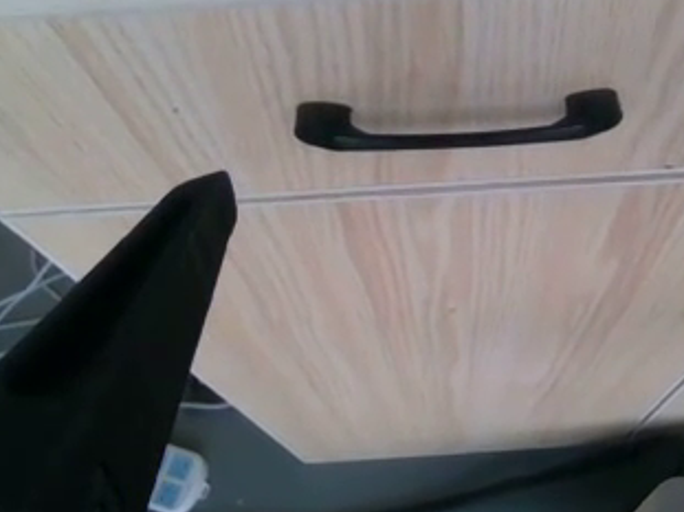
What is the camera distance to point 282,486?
1023mm

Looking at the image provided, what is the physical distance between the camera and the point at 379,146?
286 millimetres

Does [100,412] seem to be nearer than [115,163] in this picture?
Yes

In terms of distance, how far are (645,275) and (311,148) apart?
0.243m

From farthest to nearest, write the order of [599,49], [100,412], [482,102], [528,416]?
1. [528,416]
2. [482,102]
3. [599,49]
4. [100,412]

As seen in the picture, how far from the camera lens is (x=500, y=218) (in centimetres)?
37.3

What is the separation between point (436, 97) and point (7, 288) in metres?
1.048

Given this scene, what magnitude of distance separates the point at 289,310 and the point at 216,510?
62.3 centimetres

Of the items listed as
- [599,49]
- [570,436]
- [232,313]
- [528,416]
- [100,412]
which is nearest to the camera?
[100,412]

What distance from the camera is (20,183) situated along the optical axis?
349 millimetres

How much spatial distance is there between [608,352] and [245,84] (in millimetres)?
424

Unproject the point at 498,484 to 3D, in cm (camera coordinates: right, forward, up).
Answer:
(20.9, 97.6, -30.3)

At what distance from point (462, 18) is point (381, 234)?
16.4cm

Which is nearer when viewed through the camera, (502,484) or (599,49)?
(599,49)

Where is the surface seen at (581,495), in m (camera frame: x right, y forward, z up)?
(0.317, 0.951, -0.316)

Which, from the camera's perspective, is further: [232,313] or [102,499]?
[232,313]

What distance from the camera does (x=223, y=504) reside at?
1.028 metres

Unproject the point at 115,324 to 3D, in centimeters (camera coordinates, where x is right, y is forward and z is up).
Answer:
(-2.7, 9.9, -0.8)

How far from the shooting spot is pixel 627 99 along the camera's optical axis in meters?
0.280

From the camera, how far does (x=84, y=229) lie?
388 mm

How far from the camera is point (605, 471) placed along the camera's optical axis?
3.142 feet

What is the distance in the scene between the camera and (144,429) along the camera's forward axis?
0.326 feet

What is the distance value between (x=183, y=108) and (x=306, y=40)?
64mm
